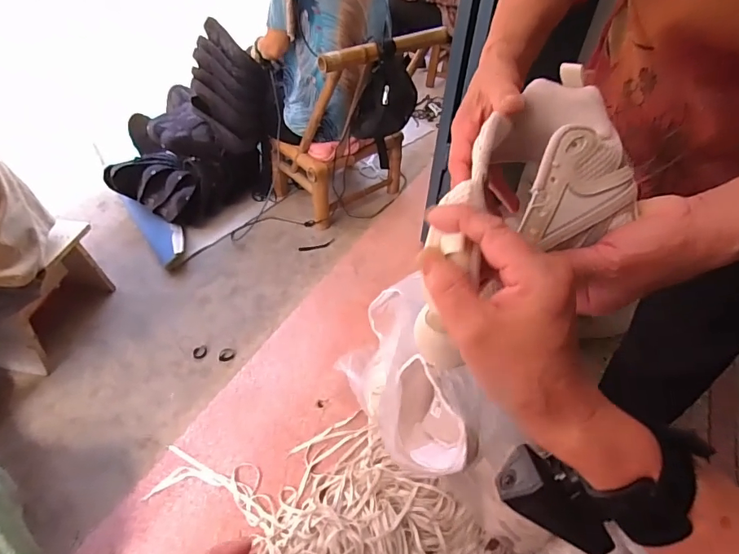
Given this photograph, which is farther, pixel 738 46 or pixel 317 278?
pixel 317 278

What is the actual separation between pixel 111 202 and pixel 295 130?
28.53 inches

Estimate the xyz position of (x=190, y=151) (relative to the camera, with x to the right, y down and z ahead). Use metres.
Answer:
(-0.571, -0.403, 1.440)

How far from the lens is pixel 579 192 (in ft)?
0.953

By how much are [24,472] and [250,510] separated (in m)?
0.471

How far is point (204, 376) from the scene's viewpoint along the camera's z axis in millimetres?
1139

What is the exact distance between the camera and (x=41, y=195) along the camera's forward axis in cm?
160.4

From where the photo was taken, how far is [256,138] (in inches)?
56.71

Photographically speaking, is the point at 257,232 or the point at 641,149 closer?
the point at 641,149

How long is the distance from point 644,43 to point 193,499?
3.452 feet

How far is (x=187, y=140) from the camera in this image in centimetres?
141.7

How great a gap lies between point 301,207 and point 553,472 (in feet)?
4.823

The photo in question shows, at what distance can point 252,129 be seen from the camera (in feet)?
4.629

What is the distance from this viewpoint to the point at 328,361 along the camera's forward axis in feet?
3.768

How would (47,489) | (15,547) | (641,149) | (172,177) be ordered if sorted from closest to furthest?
(641,149) → (15,547) → (47,489) → (172,177)

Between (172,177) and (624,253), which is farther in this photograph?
(172,177)

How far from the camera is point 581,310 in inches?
12.60

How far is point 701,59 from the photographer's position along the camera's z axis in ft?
1.372

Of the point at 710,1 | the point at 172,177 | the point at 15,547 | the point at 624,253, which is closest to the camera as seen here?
the point at 624,253

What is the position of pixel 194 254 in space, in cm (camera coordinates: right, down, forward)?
(-54.8, -7.2, 142.9)

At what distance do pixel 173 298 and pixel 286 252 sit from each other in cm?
36.1

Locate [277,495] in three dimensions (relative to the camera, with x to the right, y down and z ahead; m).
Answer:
(-0.186, 0.440, 0.944)
